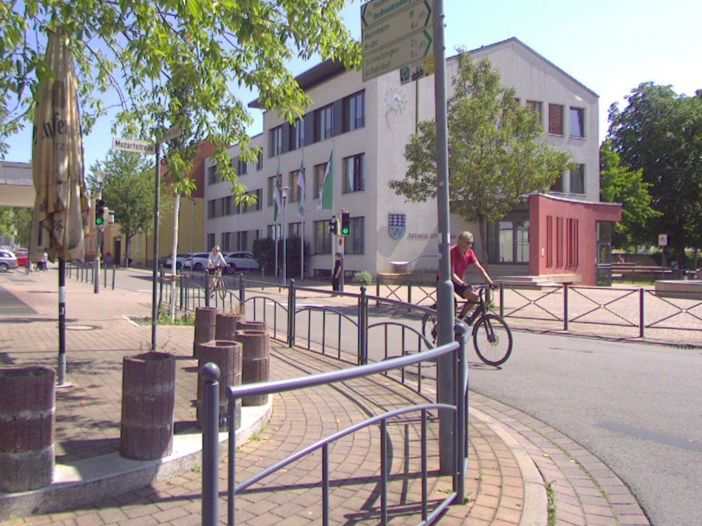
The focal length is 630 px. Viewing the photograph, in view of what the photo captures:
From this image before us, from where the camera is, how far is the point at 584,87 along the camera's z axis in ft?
131

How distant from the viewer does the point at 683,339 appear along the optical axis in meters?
14.5

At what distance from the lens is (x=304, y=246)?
37517 millimetres

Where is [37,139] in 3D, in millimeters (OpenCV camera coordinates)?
(-2996, -1142, 5669)

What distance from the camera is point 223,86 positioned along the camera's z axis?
485 cm

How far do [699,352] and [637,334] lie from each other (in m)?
2.89

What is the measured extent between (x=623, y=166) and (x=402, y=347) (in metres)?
39.3

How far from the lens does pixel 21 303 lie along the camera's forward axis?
546 inches

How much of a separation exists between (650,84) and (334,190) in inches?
1375

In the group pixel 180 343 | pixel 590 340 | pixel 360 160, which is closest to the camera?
pixel 180 343

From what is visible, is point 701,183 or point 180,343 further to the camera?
point 701,183

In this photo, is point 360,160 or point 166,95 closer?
point 166,95

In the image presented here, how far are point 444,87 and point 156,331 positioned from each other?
7.08 meters

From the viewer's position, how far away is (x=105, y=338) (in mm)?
9015

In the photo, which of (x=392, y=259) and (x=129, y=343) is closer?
(x=129, y=343)

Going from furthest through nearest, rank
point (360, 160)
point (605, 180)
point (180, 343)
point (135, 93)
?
point (605, 180), point (360, 160), point (180, 343), point (135, 93)

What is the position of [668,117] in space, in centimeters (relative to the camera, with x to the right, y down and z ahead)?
(2304, -1042, 5059)

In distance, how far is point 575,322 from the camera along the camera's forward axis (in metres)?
16.9

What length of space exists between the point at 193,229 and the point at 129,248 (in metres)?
9.47

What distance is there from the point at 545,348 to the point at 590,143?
31946 mm

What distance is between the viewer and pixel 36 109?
569 centimetres

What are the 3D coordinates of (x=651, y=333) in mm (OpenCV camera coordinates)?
(6493, 1472, 15229)

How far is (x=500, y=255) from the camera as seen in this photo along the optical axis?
118 feet
